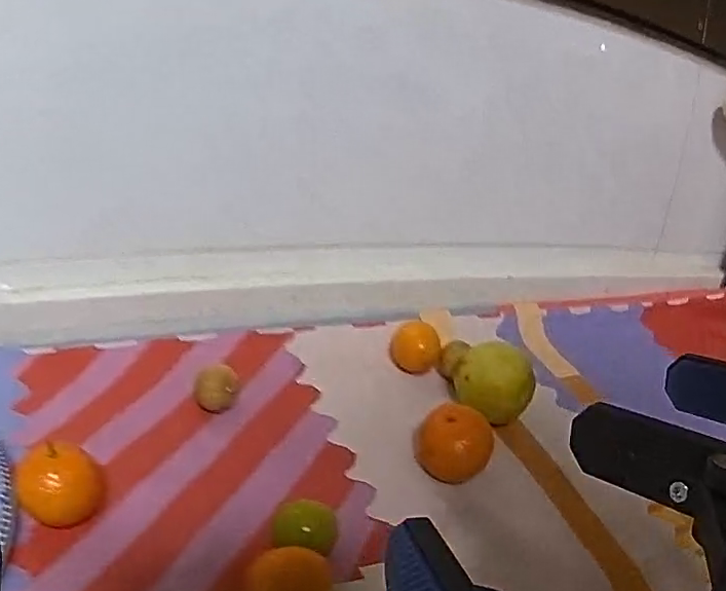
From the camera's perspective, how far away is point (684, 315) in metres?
0.58

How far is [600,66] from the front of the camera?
447 mm

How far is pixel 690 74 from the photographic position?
0.49 metres

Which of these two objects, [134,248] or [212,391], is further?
[134,248]

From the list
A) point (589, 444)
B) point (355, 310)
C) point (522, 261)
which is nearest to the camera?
point (589, 444)

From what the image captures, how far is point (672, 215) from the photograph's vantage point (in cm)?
56.3

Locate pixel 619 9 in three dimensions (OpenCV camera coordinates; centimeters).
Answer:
(25.1, -26.0, 51.0)

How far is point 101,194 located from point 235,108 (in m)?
0.10

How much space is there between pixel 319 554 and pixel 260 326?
7.32 inches

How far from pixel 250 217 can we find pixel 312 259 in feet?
0.18

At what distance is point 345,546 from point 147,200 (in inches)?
8.95

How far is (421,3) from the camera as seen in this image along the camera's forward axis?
1.215 feet

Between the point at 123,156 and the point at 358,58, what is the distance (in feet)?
0.51

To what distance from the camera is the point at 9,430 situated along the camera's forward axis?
0.30 m

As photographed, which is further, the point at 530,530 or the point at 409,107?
the point at 409,107

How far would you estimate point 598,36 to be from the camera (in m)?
0.43

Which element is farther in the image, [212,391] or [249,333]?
[249,333]

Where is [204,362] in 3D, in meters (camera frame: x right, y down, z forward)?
(-0.097, 0.041, 0.378)

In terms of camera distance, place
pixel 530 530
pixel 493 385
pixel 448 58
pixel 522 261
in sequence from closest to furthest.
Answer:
1. pixel 530 530
2. pixel 493 385
3. pixel 448 58
4. pixel 522 261

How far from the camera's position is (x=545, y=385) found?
0.44m

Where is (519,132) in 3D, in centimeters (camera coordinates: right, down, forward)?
(11.9, -11.9, 44.6)

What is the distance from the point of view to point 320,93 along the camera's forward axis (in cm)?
37.3

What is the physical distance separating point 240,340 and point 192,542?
160mm
